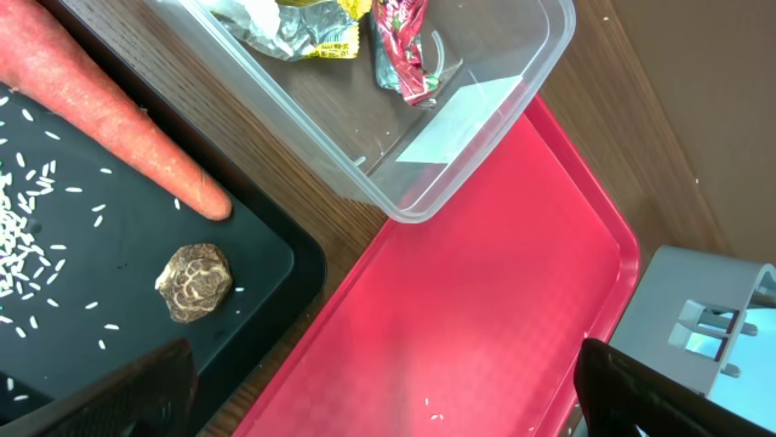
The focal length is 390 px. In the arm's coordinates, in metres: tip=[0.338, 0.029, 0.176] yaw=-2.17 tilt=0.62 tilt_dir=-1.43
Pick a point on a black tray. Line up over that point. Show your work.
Black tray: pixel (273, 253)
Going straight down, the gripper lands at: (255, 255)
Error right in the image ≈ 0.012 m
Error up in the image ≈ 0.001 m
Image right, in the arm's axes = (cos(yaw), sin(yaw)) = (cos(-2.17), sin(-2.17)) = (-0.564, -0.826)
Image up, in the arm's axes = (-sin(yaw), cos(yaw)) = (0.826, -0.564)
Move = error right × image right + error up × image up = 0.012 × (-0.564, -0.826) + 0.001 × (0.826, -0.564) = (-0.006, -0.010) m
Target = tip + move = (0.338, 0.029) + (-0.006, -0.010) = (0.332, 0.019) m
Length of the move = √((-0.006)² + (-0.010)²) = 0.012 m
Already lined up (within 0.02 m)? 0.012 < 0.02, so yes
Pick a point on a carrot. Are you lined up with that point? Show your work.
Carrot: pixel (50, 71)
Going straight down, the gripper lands at: (255, 255)
Error right in the image ≈ -0.096 m
Error up in the image ≈ 0.096 m
Image right, in the arm's axes = (cos(yaw), sin(yaw)) = (cos(-2.17), sin(-2.17)) = (-0.564, -0.826)
Image up, in the arm's axes = (-sin(yaw), cos(yaw)) = (0.826, -0.564)
Move = error right × image right + error up × image up = -0.096 × (-0.564, -0.826) + 0.096 × (0.826, -0.564) = (0.133, 0.025) m
Target = tip + move = (0.338, 0.029) + (0.133, 0.025) = (0.471, 0.054) m
Length of the move = √(0.133² + 0.025²) = 0.135 m
Lined up (within 0.02 m)? 0.135 ≥ 0.02, so no
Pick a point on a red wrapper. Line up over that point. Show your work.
Red wrapper: pixel (416, 78)
Going straight down, the gripper lands at: (255, 255)
Error right in the image ≈ 0.108 m
Error up in the image ≈ 0.124 m
Image right, in the arm's axes = (cos(yaw), sin(yaw)) = (cos(-2.17), sin(-2.17)) = (-0.564, -0.826)
Image up, in the arm's axes = (-sin(yaw), cos(yaw)) = (0.826, -0.564)
Move = error right × image right + error up × image up = 0.108 × (-0.564, -0.826) + 0.124 × (0.826, -0.564) = (0.042, -0.159) m
Target = tip + move = (0.338, 0.029) + (0.042, -0.159) = (0.380, -0.130) m
Length of the move = √(0.042² + (-0.159)²) = 0.164 m
Already lined up (within 0.02 m)? 0.164 ≥ 0.02, so no
